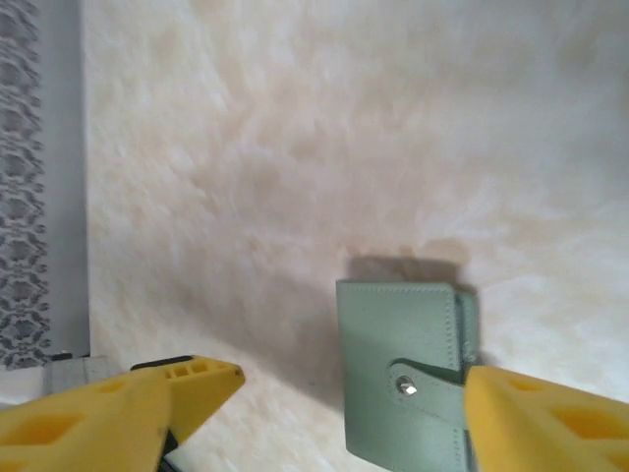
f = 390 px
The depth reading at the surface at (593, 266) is 157 millimeters.
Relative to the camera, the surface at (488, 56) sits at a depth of 177 millimeters.
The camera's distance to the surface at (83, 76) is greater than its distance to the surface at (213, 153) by 188 millimeters.
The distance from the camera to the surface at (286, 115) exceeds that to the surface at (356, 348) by 45 millimeters.
